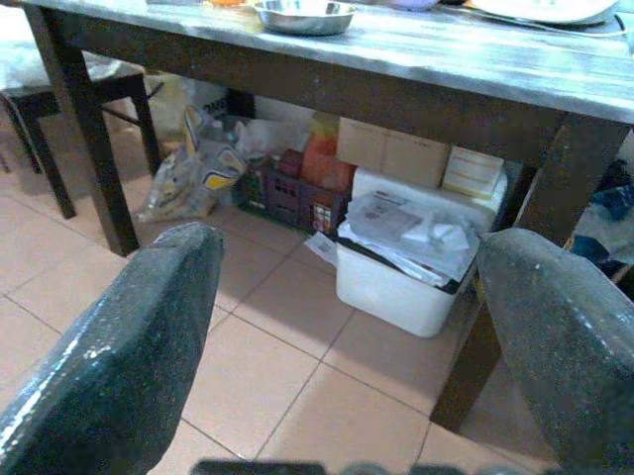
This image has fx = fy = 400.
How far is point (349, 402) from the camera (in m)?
0.848
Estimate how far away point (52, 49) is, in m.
0.824
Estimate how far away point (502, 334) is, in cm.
9.2
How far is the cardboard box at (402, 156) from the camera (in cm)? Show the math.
Real size ≈ 28.0 cm
Edge pixels: (339, 140), (444, 168)
Size in pixels = √((444 − 339)² + (168 − 140)²) = 109 px
Distance = focal length × real size / size in pixels = 400 × 28.0 / 109 = 102.8 cm
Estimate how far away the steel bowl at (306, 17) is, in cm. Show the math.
Real size ≈ 12.8 cm
Edge pixels: (260, 17), (352, 17)
Size in pixels = 352 − 260 = 92 px
Distance = focal length × real size / size in pixels = 400 × 12.8 / 92 = 55.7 cm
